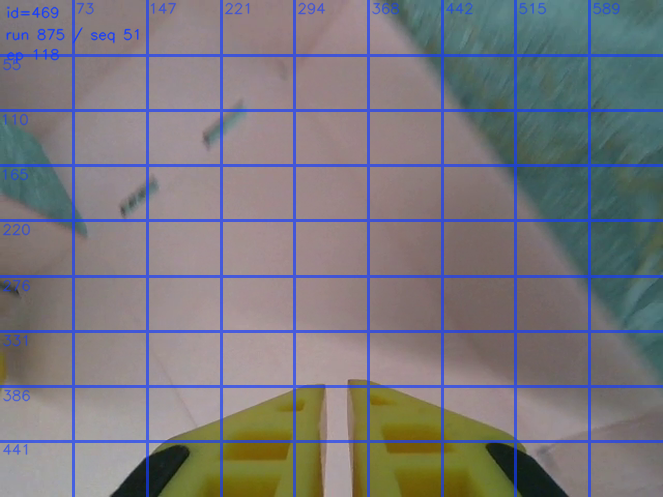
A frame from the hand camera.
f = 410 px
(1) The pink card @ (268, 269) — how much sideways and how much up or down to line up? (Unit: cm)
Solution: 2.4 to the left, 0.4 up
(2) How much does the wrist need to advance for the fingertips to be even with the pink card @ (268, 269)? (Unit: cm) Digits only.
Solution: 5.8
